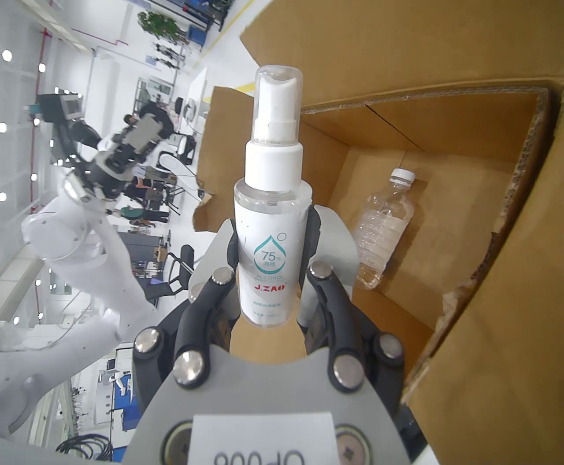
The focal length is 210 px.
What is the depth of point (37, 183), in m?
5.504
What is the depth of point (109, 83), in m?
5.520
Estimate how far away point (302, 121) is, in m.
0.339
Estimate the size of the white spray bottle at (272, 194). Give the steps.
Physical size ≈ 13.5 cm
Edges: (268, 65), (278, 324)
Apparent size = sqrt((278 - 268)^2 + (324 - 65)^2) = 259 px
